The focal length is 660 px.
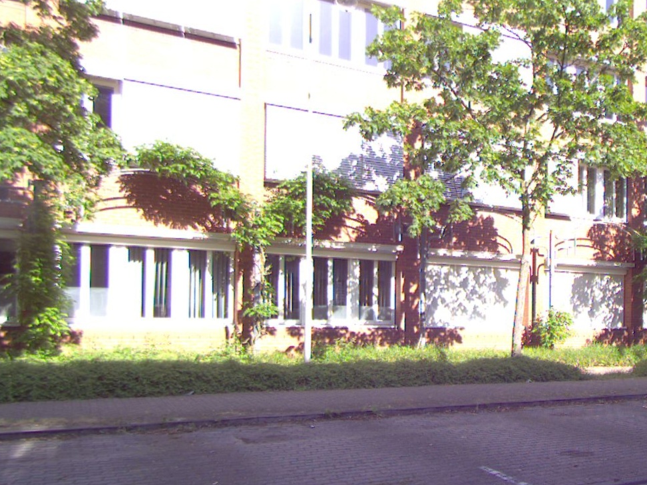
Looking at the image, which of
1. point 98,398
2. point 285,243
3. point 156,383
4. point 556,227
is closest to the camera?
point 98,398

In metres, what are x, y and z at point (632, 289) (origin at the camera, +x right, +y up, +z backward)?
(11.07, -1.55, -22.09)

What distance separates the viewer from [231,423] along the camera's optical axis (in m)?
8.75

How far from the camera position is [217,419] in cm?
884

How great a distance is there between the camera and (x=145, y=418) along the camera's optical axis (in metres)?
8.61

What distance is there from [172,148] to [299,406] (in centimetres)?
829

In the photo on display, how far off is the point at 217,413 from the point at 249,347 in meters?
7.30

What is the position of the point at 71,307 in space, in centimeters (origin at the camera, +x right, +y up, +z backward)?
(-574, -151, -1647)

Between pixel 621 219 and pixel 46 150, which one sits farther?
pixel 621 219

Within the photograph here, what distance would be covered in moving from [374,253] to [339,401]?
9.20 meters

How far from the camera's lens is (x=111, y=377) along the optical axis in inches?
441

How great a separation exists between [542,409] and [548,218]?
12.5m

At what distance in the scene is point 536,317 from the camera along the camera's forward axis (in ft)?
64.7

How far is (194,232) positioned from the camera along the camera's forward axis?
16.9m

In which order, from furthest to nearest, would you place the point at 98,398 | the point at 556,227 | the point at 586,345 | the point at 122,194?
the point at 556,227 > the point at 586,345 > the point at 122,194 > the point at 98,398

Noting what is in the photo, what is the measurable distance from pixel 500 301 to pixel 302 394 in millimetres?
11252

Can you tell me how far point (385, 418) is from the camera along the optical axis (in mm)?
9153

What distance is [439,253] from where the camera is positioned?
19594mm

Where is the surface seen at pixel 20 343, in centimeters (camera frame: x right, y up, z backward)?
(-640, -214, -1537)

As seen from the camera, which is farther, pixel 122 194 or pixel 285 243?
pixel 285 243

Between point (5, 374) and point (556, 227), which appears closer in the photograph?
point (5, 374)

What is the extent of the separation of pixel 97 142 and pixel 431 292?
10.6 meters

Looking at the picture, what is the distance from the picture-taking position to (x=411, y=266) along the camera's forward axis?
62.5 feet
